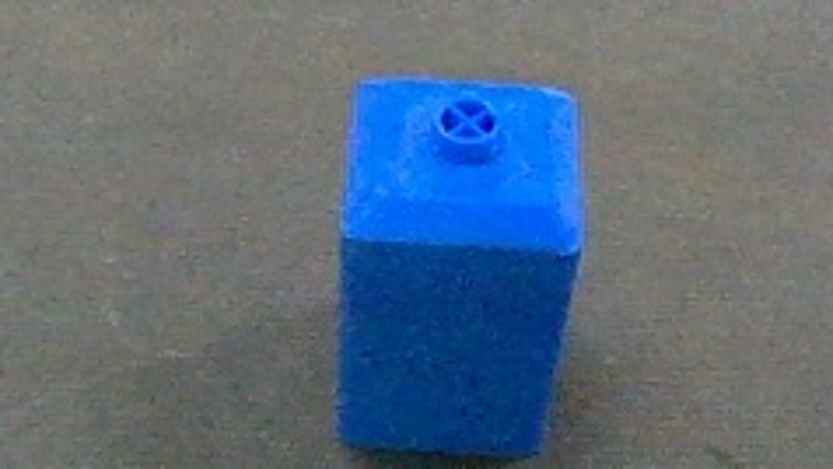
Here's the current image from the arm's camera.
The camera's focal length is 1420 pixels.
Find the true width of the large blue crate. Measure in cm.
approximately 4.3 centimeters
